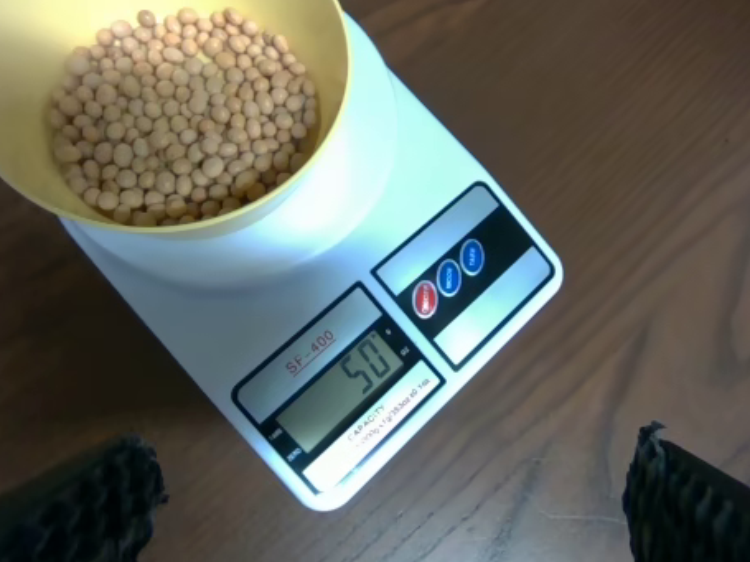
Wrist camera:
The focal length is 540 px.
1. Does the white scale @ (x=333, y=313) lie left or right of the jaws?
left
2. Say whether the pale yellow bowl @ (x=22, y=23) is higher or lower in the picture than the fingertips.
In the picture, the pale yellow bowl @ (x=22, y=23) appears higher than the fingertips.
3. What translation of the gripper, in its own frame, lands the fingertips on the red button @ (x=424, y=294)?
The TCP reaches the red button @ (x=424, y=294) after a tool-frame translation of 1.1 cm right, 3.3 cm down and 13.2 cm forward.
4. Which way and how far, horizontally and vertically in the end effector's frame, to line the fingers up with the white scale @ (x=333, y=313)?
It's 2.6 cm left and 3.5 cm down in the gripper's frame.
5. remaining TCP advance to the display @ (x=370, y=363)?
Roughly 11.0 cm ahead of the tips.
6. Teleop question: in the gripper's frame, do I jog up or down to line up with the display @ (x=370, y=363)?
To aim directly at the display @ (x=370, y=363), the end effector must shift, in its own frame, down.
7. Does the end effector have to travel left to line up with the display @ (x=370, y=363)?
yes
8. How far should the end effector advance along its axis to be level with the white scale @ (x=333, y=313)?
11.9 cm.
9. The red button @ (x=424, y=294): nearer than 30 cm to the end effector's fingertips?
yes
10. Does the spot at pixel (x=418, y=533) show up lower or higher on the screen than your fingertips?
In the picture, the spot at pixel (x=418, y=533) appears lower than the fingertips.
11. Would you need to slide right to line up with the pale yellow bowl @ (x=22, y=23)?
no
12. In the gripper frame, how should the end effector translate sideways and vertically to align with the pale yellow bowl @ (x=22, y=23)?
It's 12.1 cm left and 7.2 cm up.
